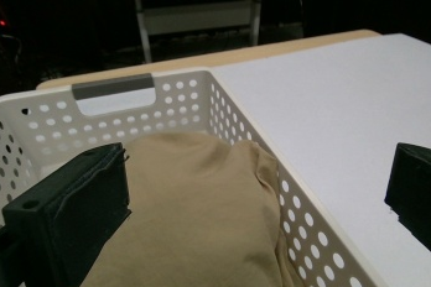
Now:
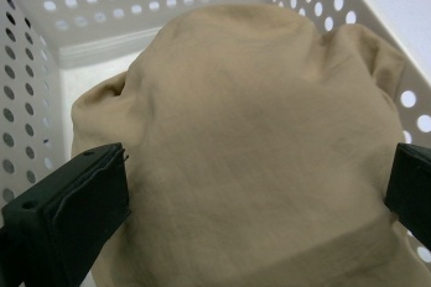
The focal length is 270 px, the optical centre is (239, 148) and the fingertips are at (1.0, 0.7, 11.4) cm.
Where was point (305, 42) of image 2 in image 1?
[204, 153]
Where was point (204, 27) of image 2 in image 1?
[142, 147]
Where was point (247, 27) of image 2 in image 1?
[172, 146]
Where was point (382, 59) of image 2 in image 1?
[260, 161]
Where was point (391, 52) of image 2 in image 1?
[266, 156]
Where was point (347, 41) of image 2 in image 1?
[236, 151]
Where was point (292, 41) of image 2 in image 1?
[198, 153]
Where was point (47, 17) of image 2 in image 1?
[36, 146]
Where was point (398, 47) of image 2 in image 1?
[272, 153]
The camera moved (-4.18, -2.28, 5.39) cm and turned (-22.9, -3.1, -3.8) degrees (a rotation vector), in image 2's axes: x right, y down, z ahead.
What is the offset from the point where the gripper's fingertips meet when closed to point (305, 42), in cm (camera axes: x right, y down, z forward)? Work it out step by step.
Same point in image 1: (204, 153)
Lens distortion: small
Corrected for the turn = (204, 153) rotated by (22.9, 3.1, 3.8) degrees = (220, 38)
Disparity in x = 220 - 305 = -85 px
Pixels from centre = 220 - 239 = -19 px
Depth = (focal length × move right - pixels from centre × move ahead) / disparity = (270 × (-4.18) - (-19) × 5.39) / (-85) = (-1128.6 - (-102.41)) / (-85) = -1026.19 / (-85) = 12.1 cm
Right of the camera = (x - centre x) × depth / focal length = (305 - 239) × 12.1 / 270 = 3.0 cm
Down from the camera = (y - centre y) × depth / focal length = (42 - 148) × 12.1 / 270 = -4.8 cm
Offset = (right, down, depth) - fingertips = (3.0, -4.8, 12.1) - (1.0, 0.7, 11.4) = (2.0, -5.5, 0.7) cm
Between the fingers? no
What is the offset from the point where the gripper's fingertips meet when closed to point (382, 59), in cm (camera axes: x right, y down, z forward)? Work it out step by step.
Same point in image 1: (260, 161)
Lens distortion: small
Corrected for the turn = (260, 161) rotated by (22.9, 3.1, 3.8) degrees = (280, 51)
Disparity in x = 280 - 382 = -102 px
Pixels from centre = 280 - 239 = 41 px
Depth = (focal length × move right - pixels from centre × move ahead) / disparity = (270 × (-4.18) - 41 × 5.39) / (-102) = (-1128.6 - 220.99) / (-102) = -1349.59 / (-102) = 13.2 cm
Right of the camera = (x - centre x) × depth / focal length = (382 - 239) × 13.2 / 270 = 7.0 cm
Down from the camera = (y - centre y) × depth / focal length = (59 - 148) × 13.2 / 270 = -4.4 cm
Offset = (right, down, depth) - fingertips = (7.0, -4.4, 13.2) - (1.0, 0.7, 11.4) = (6.0, -5.1, 1.8) cm
Between the fingers? no
